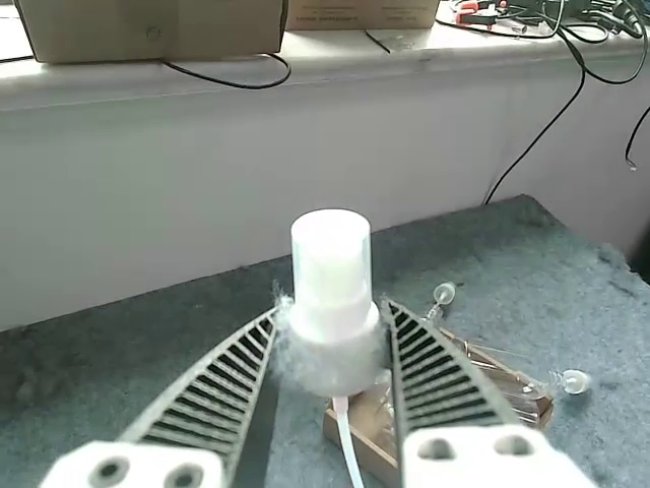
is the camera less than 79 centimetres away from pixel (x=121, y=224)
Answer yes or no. yes
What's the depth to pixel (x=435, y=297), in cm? 55.3 centimetres
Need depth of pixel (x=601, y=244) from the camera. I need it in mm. 676 millimetres
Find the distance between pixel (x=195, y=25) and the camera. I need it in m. 0.342 metres
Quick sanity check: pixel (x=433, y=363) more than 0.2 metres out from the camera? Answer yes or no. no
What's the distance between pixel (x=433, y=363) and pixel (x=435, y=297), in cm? 46.4 centimetres
